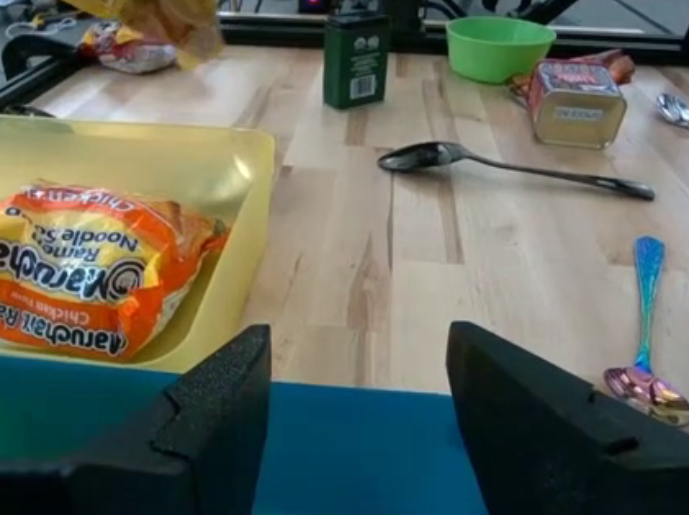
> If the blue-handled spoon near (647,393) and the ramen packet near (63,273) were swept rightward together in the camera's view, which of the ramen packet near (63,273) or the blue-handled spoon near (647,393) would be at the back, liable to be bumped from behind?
the ramen packet
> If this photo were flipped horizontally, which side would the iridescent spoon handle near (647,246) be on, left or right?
left
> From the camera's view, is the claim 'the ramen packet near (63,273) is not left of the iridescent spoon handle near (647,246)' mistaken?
yes
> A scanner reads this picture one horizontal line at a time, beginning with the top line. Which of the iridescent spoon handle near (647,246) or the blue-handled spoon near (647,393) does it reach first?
the iridescent spoon handle
